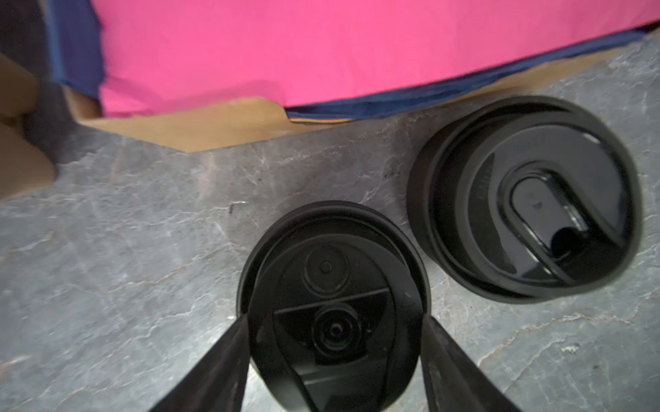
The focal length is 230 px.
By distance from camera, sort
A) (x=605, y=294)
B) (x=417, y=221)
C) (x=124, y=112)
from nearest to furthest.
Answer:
(x=124, y=112)
(x=417, y=221)
(x=605, y=294)

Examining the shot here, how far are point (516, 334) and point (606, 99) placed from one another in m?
0.142

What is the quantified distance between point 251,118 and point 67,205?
0.130 metres

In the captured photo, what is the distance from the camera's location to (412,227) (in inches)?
5.20

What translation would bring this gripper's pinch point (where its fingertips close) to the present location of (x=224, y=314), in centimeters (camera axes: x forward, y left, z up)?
(4.1, 6.3, -1.3)

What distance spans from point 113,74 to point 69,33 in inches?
0.54

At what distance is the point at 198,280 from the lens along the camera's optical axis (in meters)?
0.134

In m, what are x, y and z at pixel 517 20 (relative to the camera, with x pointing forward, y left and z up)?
(0.083, -0.066, 0.060)

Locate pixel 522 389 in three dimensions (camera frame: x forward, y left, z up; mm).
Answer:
(143, -117, -111)

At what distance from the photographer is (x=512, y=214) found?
0.096 metres

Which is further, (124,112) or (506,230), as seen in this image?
(506,230)

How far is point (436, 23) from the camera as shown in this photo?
8.4 cm

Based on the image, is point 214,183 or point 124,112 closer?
point 124,112

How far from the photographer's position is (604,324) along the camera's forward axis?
0.143m

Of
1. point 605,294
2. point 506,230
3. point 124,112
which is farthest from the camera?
point 605,294

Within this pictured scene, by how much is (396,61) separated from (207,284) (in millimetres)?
144

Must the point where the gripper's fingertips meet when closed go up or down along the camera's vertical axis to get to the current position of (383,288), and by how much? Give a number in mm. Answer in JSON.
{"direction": "up", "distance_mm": 17}

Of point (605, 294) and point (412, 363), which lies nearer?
point (412, 363)

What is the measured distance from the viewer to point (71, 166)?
12.9 cm

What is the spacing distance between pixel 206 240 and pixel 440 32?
0.479 feet

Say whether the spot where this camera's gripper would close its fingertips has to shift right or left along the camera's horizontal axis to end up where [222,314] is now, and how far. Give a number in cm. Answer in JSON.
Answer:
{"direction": "left", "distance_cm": 6.4}

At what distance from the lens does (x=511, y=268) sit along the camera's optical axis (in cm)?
9.7

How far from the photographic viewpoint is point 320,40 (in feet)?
0.274

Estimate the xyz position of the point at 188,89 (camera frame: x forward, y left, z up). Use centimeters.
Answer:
(7.8, 4.9, 3.5)

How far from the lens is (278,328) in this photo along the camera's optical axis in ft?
0.295

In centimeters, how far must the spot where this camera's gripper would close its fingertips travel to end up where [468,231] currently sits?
6.8
